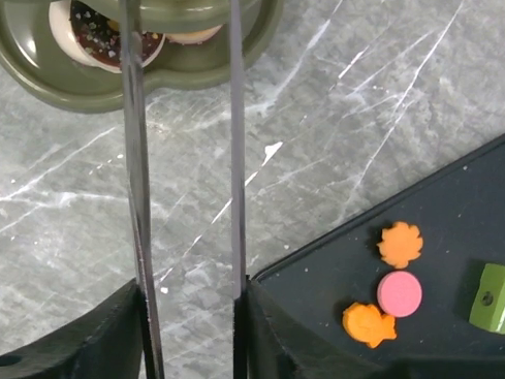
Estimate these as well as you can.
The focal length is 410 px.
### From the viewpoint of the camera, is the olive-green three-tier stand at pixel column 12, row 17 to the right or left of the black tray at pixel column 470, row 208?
left

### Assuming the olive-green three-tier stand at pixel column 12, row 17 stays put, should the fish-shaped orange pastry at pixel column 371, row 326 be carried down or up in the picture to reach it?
up

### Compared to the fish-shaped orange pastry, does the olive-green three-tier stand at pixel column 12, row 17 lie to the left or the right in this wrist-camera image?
left

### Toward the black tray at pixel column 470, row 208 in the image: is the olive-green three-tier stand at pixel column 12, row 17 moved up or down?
down

